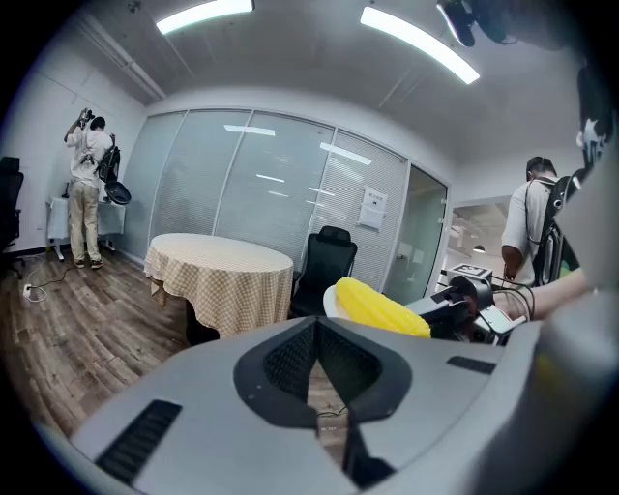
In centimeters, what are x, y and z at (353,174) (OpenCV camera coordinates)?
(51.5, -88.6, 163.0)

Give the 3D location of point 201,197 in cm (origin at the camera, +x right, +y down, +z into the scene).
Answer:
(-130.5, -59.0, 144.9)

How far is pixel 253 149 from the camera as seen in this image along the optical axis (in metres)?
1.47

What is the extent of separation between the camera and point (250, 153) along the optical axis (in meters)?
1.47

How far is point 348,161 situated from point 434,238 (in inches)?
70.55

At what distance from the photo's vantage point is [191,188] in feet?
4.65

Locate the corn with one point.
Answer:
[379, 308]

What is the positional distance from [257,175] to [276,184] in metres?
0.24

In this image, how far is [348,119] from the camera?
154.5cm

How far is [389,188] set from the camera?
1.70 metres

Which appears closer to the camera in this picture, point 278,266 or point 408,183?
point 278,266

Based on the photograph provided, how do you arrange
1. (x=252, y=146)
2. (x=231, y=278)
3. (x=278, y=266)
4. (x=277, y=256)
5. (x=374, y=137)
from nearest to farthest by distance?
(x=231, y=278)
(x=278, y=266)
(x=277, y=256)
(x=252, y=146)
(x=374, y=137)

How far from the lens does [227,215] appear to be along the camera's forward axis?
4.965 feet

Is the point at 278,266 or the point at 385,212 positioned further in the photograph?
the point at 385,212

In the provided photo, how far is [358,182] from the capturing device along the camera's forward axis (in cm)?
164.5

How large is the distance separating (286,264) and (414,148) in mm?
2474

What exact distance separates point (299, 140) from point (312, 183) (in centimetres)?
57.5

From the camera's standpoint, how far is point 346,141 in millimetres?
1581
